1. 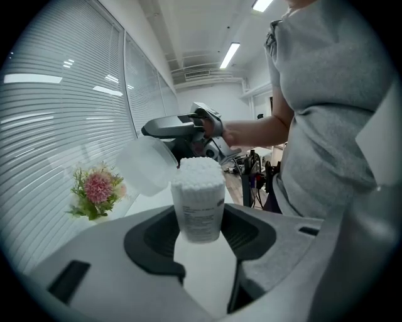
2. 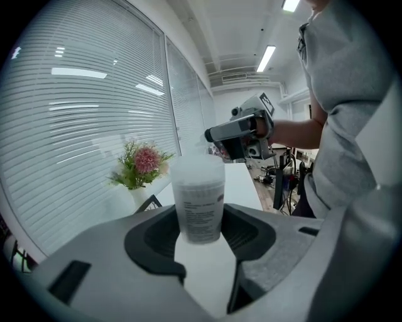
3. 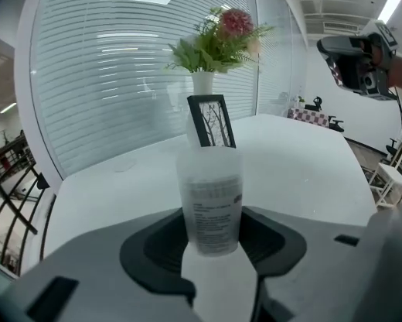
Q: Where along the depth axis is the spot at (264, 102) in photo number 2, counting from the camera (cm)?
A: Estimated at 17.0 cm.
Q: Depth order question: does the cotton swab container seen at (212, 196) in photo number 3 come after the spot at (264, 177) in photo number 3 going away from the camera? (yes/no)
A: No
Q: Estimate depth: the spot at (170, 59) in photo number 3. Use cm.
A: I'd say 32.9 cm.
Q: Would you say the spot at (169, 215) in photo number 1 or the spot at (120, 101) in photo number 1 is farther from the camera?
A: I think the spot at (120, 101) in photo number 1.
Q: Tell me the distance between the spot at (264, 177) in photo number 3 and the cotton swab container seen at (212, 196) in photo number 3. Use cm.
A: Close to 19.4 cm.
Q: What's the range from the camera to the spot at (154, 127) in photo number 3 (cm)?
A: About 39.9 cm.
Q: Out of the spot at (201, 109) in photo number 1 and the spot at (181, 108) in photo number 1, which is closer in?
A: The spot at (201, 109) in photo number 1 is nearer.
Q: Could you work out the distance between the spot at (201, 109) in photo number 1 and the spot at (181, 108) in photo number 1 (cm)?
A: approx 425.4 cm
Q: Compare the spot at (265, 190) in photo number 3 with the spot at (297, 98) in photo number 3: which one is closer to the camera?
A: Looks like the spot at (265, 190) in photo number 3.
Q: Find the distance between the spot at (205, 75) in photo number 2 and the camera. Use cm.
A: 256.2 cm from the camera.
